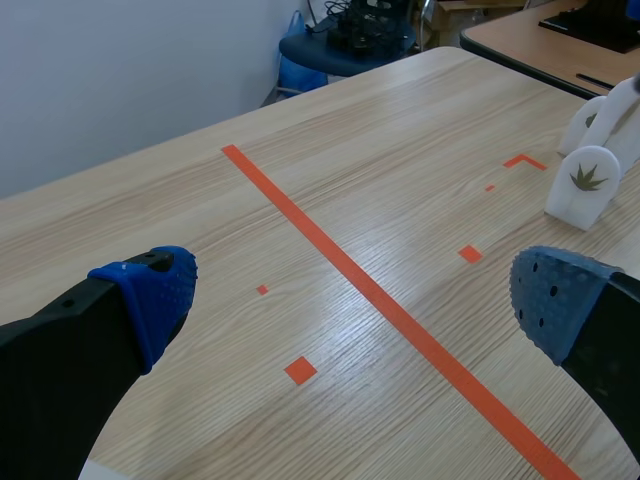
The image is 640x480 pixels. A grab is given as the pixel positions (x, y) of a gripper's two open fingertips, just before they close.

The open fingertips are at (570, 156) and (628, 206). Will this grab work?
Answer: Yes

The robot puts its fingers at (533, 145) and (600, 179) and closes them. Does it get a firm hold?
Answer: No

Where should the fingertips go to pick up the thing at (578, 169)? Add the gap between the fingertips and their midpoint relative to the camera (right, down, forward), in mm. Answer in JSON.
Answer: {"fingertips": [[551, 166], [625, 190]], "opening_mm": 75, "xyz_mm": [285, -75, 421]}

